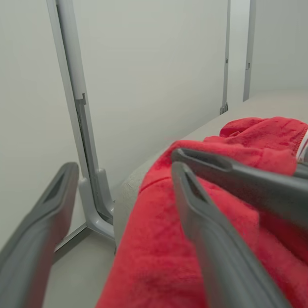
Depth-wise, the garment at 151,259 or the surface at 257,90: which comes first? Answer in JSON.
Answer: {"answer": "garment at 151,259"}
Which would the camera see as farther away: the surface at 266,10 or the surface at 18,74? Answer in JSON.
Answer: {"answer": "surface at 266,10"}
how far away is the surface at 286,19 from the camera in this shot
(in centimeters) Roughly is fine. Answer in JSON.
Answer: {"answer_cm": 116}
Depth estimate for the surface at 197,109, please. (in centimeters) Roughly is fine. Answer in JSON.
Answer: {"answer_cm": 129}
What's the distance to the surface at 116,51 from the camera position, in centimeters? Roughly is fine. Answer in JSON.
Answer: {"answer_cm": 76}
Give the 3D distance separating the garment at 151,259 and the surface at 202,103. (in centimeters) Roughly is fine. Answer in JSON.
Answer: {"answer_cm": 130}
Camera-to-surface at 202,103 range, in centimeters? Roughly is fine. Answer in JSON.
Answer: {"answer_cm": 132}
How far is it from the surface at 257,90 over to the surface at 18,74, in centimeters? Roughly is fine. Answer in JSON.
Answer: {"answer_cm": 125}
